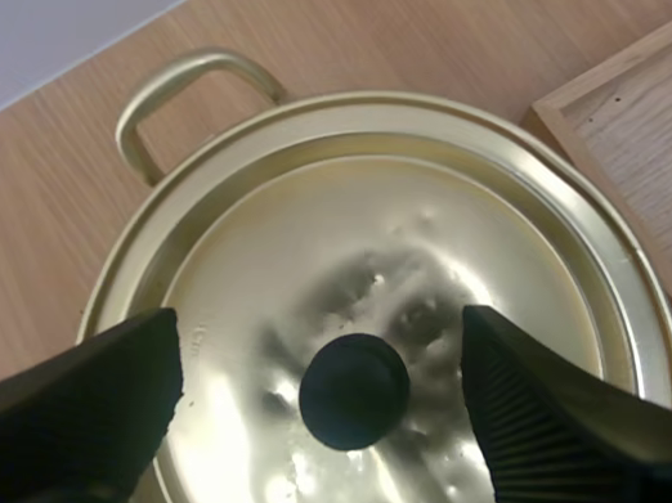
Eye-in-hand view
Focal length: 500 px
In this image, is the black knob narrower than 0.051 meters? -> Yes.
